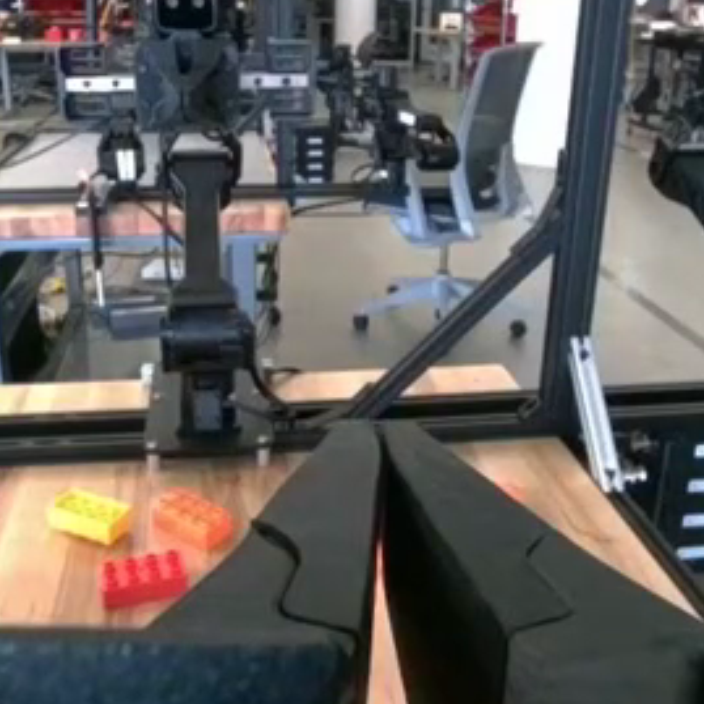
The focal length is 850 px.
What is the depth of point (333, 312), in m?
3.375
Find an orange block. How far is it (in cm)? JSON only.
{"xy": [192, 519], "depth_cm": 70.0}
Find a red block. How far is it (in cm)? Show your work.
Location: (145, 579)
Edge pixels: (100, 587), (185, 571)
Span in the image = √((185 - 100)² + (587 - 571)²) = 86 px
True span ≈ 6.2 cm
Depth = focal length × true span / span in the image = 850 × 6.2 / 86 = 61.3 cm
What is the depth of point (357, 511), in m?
0.078
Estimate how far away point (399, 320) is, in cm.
329.8
